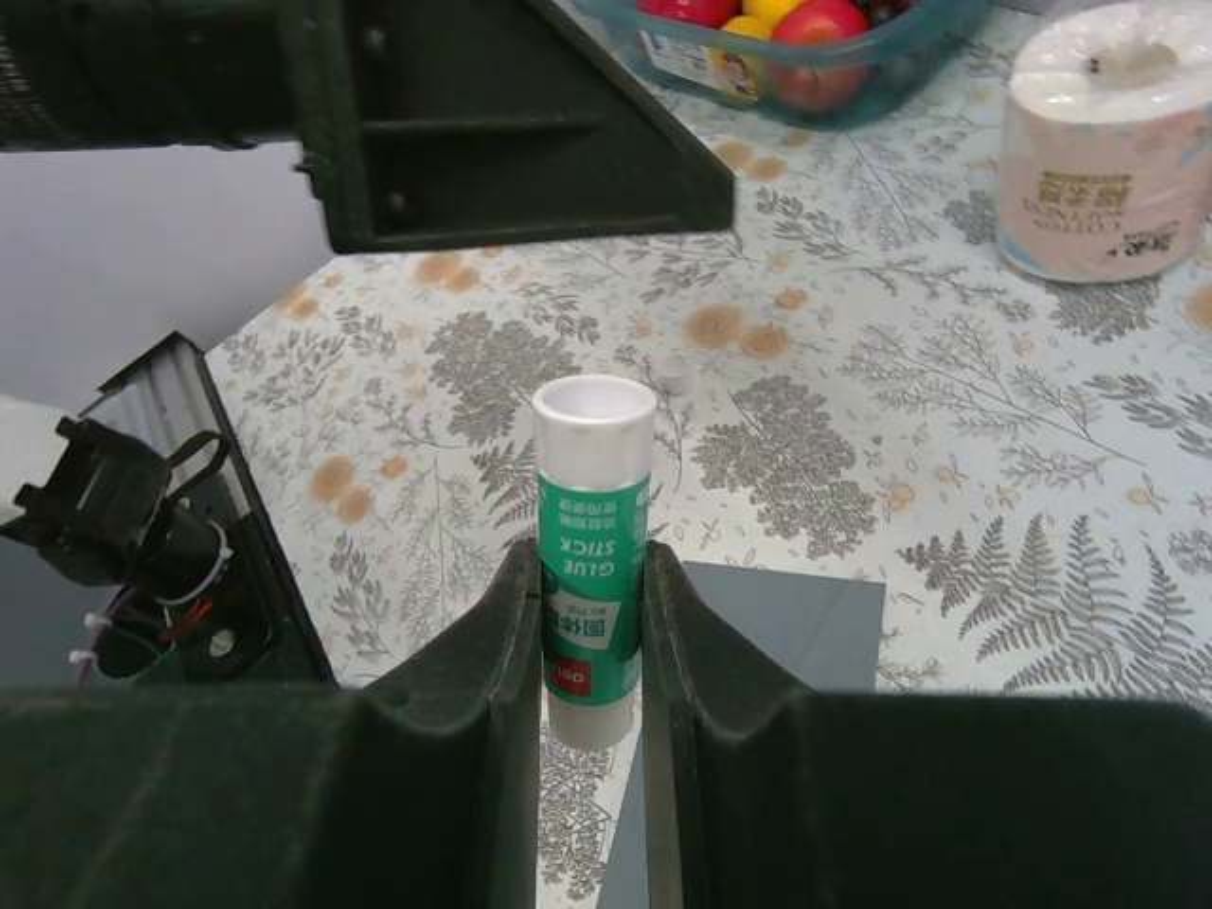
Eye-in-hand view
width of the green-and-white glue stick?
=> It measures about 0.7 inches.
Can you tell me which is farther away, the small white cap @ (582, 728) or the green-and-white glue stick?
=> The small white cap is deeper.
